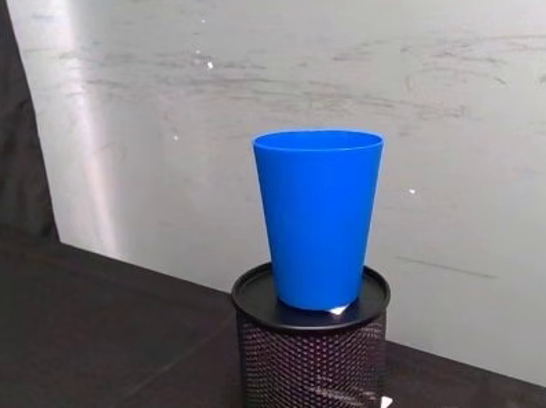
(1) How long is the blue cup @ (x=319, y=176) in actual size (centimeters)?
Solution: ~9.6 centimeters.
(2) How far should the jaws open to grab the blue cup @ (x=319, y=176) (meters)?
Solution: ~0.049 meters.
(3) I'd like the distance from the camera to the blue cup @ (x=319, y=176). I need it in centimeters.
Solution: ~23.7 centimeters.
